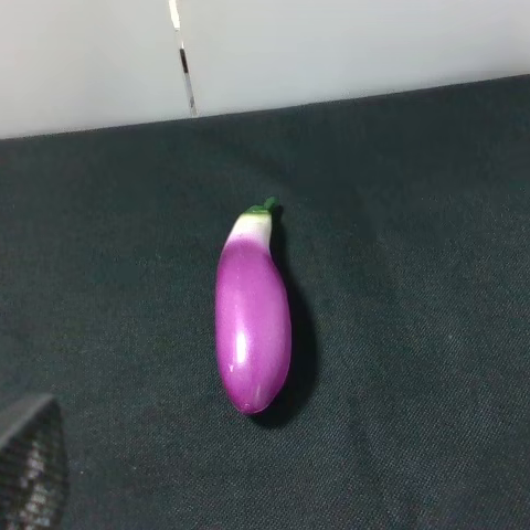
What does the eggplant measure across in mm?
50 millimetres.
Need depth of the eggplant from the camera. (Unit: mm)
436 millimetres.
